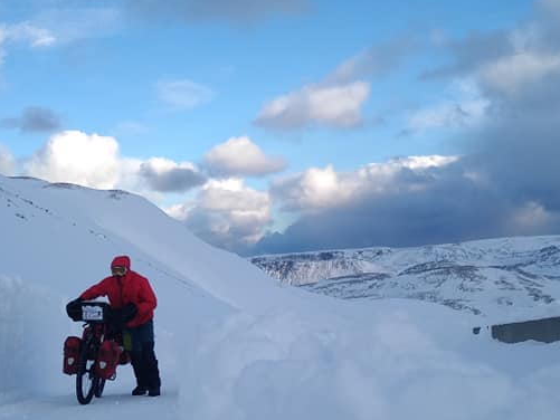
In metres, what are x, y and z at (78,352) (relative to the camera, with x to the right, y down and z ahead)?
(-2.18, 1.54, 7.90)

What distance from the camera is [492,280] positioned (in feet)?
223

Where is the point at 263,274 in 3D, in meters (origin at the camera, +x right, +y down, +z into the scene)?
(-0.87, 3.27, 37.47)

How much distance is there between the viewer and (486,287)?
64.5m

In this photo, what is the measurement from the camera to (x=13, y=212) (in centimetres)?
1683

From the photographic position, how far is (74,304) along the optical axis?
8.21 meters

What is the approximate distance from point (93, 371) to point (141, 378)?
71cm

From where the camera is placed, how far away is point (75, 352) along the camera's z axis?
8.02m

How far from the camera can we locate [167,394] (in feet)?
27.6

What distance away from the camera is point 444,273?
72.6m

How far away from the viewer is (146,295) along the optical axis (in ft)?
28.2

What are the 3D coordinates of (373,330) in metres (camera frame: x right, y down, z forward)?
(0.27, 0.35, 2.15)

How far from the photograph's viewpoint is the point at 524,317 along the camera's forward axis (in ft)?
28.7
